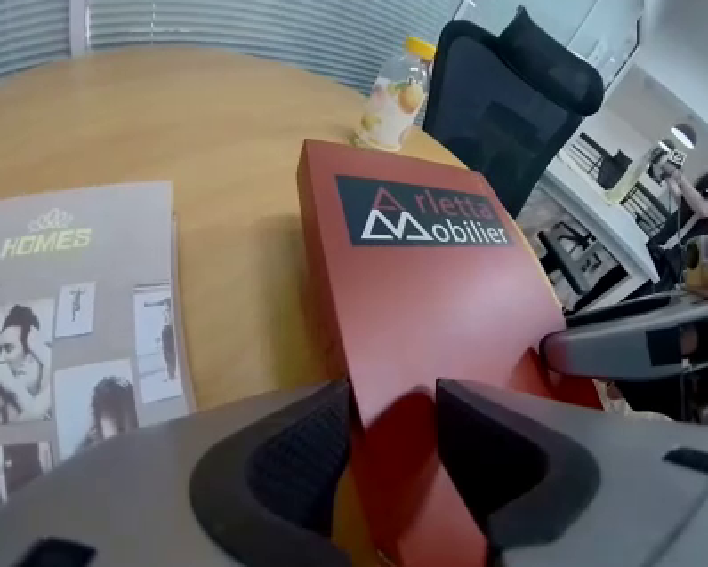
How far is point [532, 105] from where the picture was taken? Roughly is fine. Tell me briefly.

Its depth is about 515 millimeters.

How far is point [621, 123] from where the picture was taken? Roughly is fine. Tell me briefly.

Its depth is about 2349 millimeters.

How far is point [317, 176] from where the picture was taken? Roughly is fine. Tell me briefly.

Its depth is about 148 millimeters.

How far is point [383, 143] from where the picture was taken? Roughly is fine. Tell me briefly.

Its depth is about 337 millimeters.

